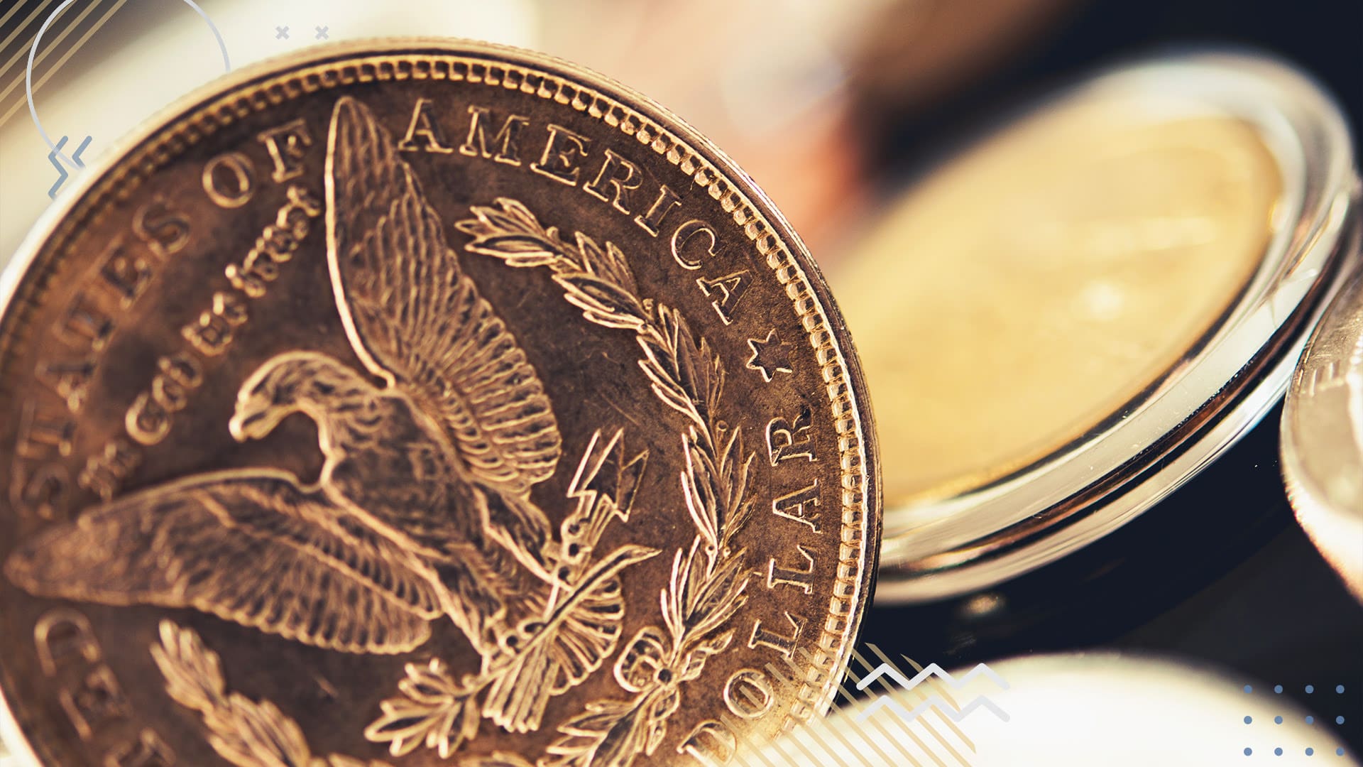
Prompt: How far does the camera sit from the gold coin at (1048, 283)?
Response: about 5.8 centimetres

